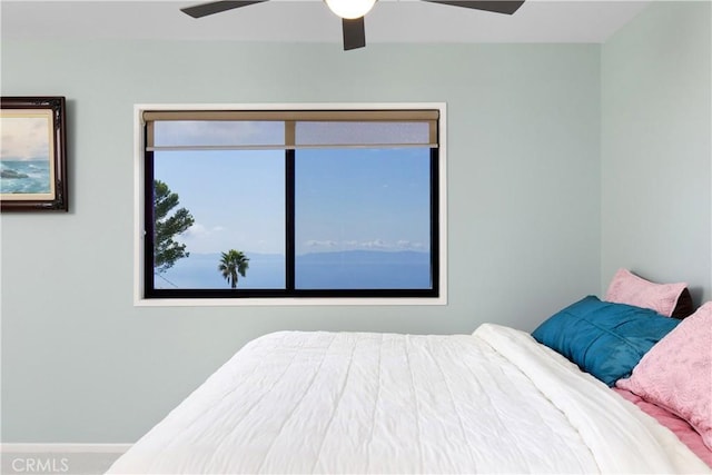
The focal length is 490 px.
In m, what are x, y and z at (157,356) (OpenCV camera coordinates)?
(-1.16, 0.70, 2.88)

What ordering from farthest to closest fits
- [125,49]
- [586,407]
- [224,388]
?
1. [125,49]
2. [224,388]
3. [586,407]

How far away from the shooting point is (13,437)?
2.86 m

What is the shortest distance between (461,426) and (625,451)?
39 cm

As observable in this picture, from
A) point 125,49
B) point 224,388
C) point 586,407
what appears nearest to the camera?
point 586,407

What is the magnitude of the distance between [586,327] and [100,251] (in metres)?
2.61

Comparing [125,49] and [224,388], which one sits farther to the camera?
[125,49]

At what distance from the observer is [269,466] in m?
1.11

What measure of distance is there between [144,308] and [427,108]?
2045mm

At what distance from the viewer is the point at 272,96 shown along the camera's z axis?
9.50ft

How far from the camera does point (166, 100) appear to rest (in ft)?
9.48

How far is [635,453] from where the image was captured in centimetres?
110

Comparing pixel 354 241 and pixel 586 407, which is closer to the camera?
pixel 586 407

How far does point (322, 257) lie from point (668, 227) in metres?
1.87

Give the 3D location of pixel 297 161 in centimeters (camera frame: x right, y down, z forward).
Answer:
(-37, -48, 309)

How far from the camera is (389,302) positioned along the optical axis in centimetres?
290

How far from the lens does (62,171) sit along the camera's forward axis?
2836 mm

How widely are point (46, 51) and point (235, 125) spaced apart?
45.3 inches

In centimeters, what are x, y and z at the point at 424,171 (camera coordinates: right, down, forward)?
(44, -42, 314)

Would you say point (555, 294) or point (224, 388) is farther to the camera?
point (555, 294)

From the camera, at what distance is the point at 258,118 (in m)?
2.90

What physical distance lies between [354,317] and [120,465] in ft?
6.10

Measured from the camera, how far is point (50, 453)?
2846mm
